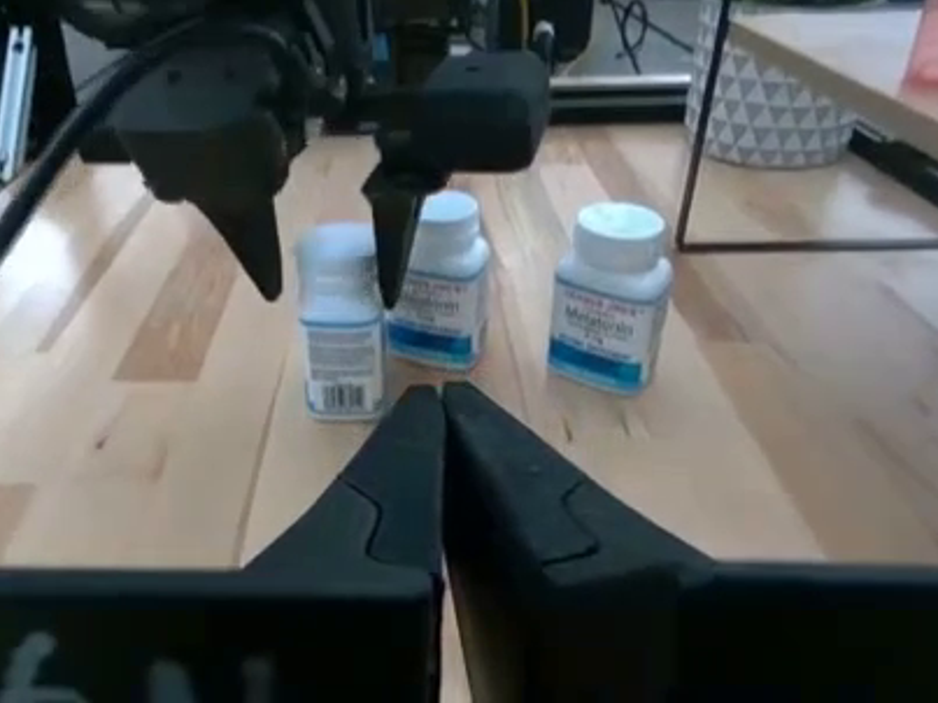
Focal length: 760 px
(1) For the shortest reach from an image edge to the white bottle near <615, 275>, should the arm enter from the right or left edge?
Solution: right
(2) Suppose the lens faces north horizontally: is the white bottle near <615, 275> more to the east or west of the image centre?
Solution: east
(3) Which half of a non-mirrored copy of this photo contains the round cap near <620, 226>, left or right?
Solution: right
